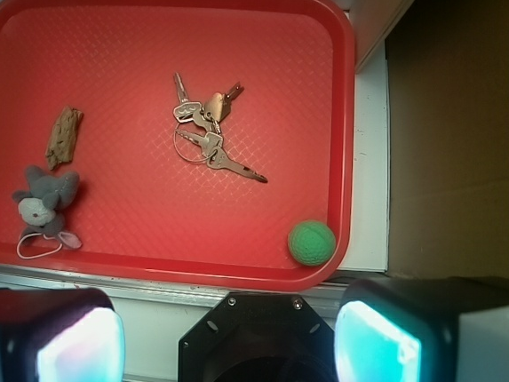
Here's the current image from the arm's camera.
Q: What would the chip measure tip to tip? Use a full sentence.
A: The longest visible dimension of the chip is 6.5 centimetres.
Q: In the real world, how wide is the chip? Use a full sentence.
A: Width-wise, the chip comes in at 2.7 centimetres.
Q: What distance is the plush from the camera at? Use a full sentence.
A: By my estimate, the plush is 26.3 centimetres from the camera.
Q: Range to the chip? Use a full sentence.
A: The distance from the camera to the chip is 29.3 centimetres.
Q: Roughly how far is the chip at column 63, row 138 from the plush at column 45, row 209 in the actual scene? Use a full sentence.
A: The chip and the plush are 7.8 centimetres apart.
